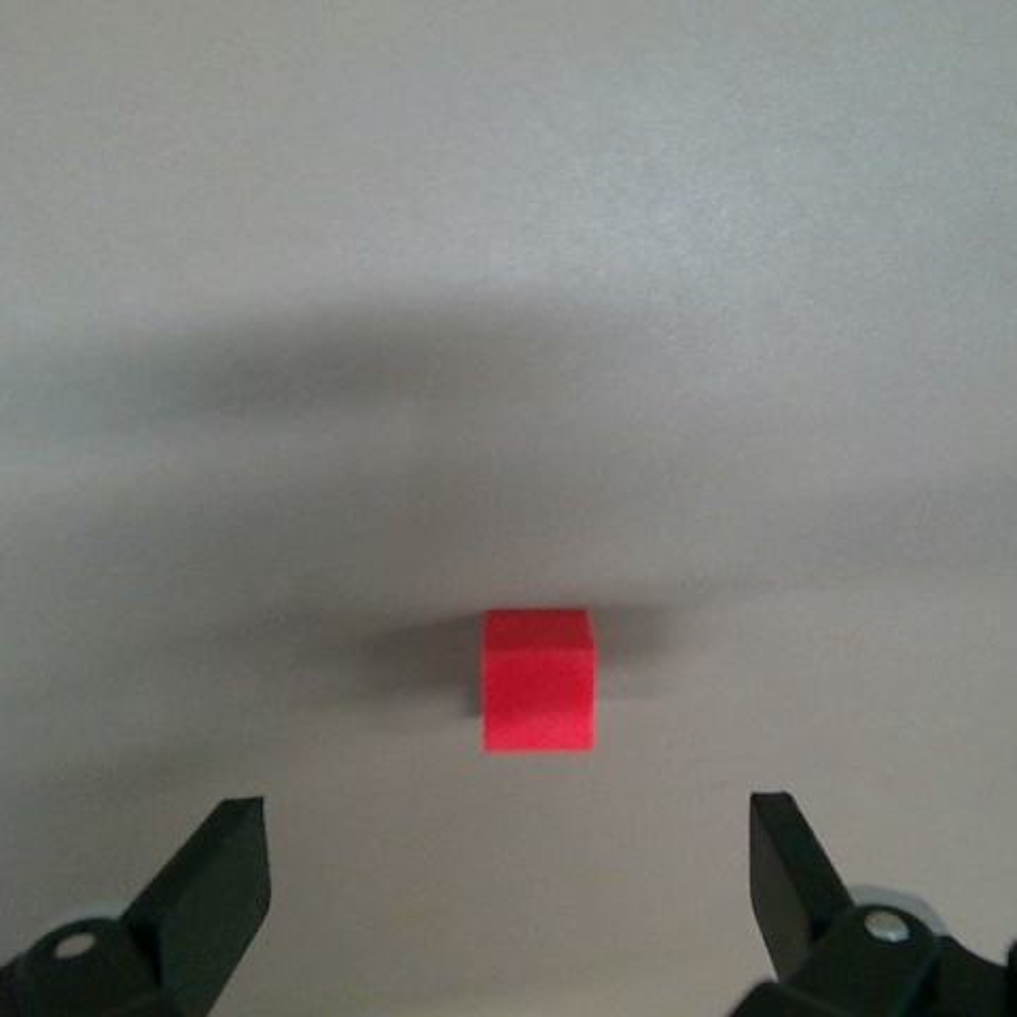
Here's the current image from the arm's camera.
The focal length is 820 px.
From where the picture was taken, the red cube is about 10 in away.
